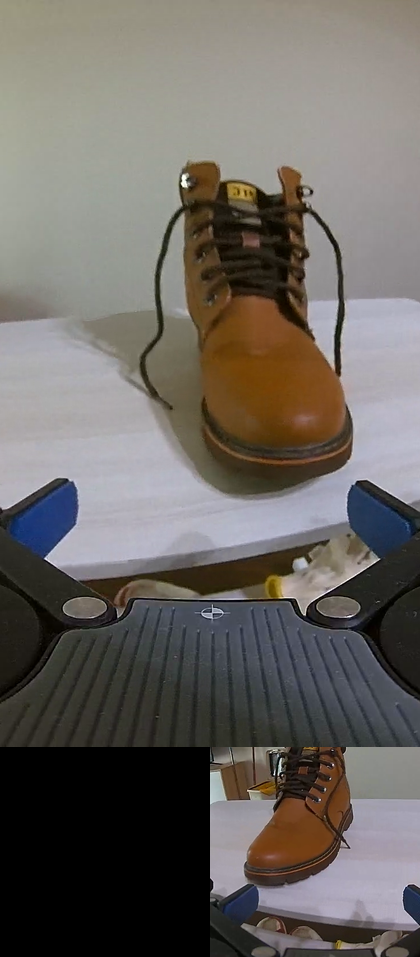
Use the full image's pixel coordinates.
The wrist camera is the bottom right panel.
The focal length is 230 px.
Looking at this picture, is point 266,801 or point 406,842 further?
point 266,801

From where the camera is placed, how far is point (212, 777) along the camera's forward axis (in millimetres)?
1988

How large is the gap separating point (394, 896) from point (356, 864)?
0.080 meters

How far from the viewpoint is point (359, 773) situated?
1.636 meters

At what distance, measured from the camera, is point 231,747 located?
204.9 centimetres

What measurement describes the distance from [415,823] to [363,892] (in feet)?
0.705

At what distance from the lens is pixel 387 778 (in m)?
1.555

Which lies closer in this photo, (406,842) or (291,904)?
(291,904)

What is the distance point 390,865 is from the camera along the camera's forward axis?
304mm

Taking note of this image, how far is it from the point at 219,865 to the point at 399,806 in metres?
0.398

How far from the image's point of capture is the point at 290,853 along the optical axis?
282mm

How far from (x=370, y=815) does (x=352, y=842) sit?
0.119 meters

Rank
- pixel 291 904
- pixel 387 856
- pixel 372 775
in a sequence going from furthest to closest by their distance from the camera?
pixel 372 775 → pixel 387 856 → pixel 291 904

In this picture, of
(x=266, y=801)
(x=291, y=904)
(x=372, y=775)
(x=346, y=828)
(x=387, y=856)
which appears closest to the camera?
(x=291, y=904)

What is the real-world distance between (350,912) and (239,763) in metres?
2.189

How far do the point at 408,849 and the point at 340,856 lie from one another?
107mm

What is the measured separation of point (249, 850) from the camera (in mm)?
289

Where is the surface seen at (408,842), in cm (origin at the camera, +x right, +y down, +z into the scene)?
(15.0, -1.4, 34.5)

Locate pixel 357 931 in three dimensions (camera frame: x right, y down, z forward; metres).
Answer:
(0.042, 0.083, 0.222)

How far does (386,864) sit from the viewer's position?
30.7 centimetres

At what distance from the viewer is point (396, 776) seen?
1.514m

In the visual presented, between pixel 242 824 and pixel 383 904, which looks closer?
pixel 383 904

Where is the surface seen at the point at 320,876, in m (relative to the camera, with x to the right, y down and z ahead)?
(0.008, 0.032, 0.304)
